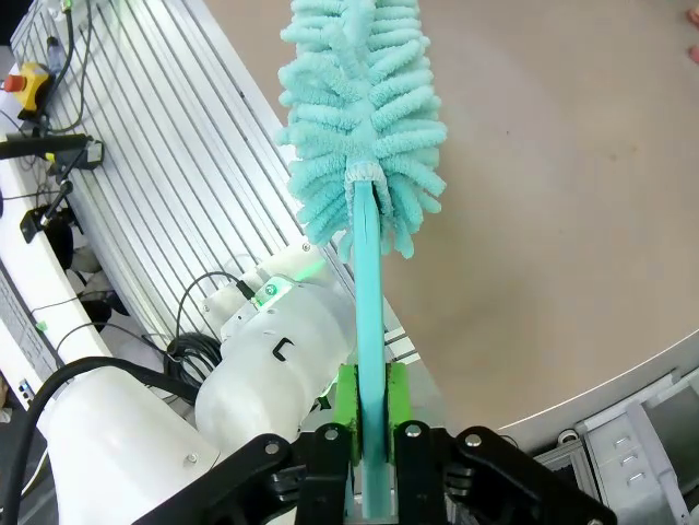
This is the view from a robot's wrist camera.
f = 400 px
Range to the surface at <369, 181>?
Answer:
13.3cm.
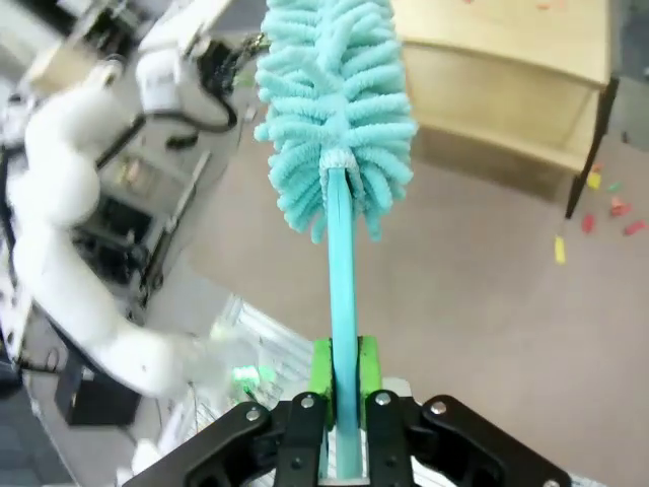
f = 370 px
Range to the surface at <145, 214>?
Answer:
251.0cm.
